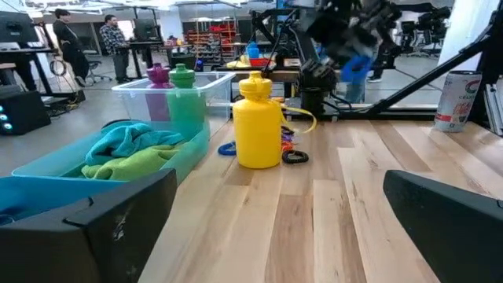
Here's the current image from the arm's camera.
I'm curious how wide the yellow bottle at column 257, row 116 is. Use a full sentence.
The estimated width of the yellow bottle at column 257, row 116 is 8.9 cm.
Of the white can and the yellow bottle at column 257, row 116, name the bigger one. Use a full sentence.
If the white can and the yellow bottle at column 257, row 116 were placed side by side, the bigger would be the yellow bottle.
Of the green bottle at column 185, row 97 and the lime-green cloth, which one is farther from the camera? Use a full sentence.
Of the lime-green cloth and the green bottle at column 185, row 97, the more remote from the camera is the green bottle.
